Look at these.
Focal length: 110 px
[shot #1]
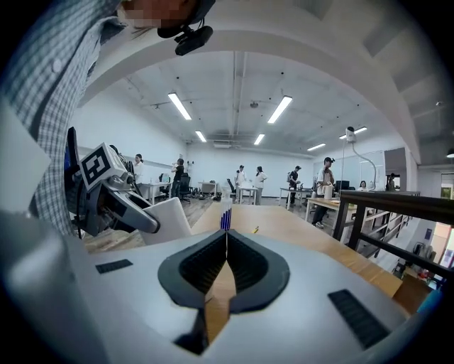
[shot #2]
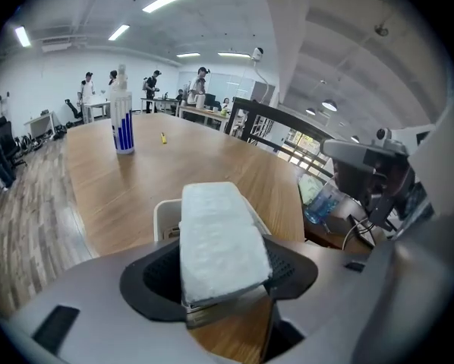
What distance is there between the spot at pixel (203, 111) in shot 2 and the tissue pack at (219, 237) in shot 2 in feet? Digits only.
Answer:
6.6
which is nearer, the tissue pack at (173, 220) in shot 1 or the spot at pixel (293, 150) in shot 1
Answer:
tissue pack at (173, 220) in shot 1
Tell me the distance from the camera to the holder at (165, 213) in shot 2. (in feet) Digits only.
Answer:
0.4
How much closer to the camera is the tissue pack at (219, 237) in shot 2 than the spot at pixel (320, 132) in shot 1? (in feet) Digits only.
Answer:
12.4
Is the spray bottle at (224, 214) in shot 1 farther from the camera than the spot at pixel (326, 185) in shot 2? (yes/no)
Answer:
yes
